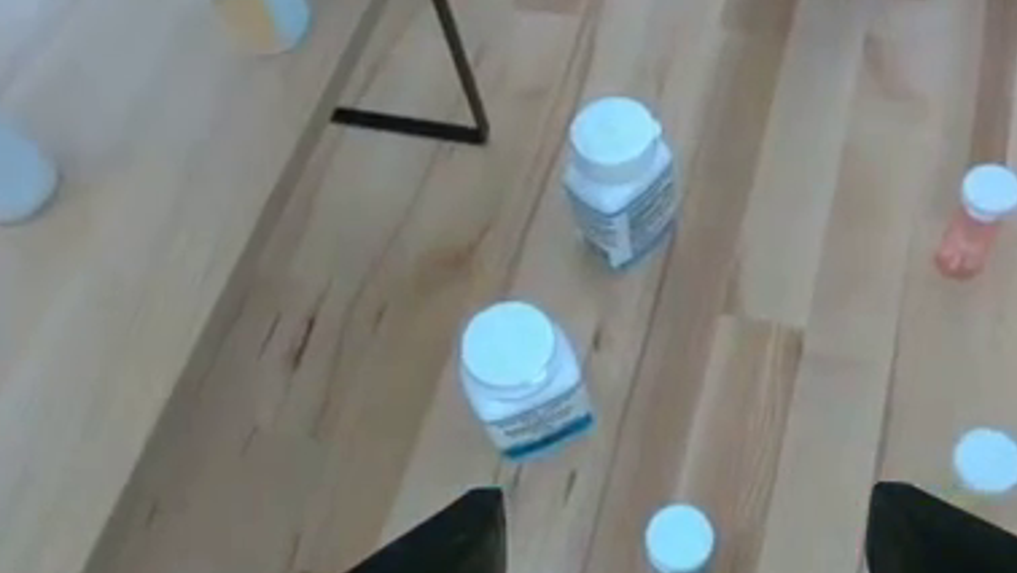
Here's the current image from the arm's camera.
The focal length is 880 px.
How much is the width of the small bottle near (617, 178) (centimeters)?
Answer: 5.1 cm
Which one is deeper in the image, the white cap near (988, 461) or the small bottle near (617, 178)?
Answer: The small bottle
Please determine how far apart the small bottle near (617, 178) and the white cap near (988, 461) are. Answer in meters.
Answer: 0.203 m
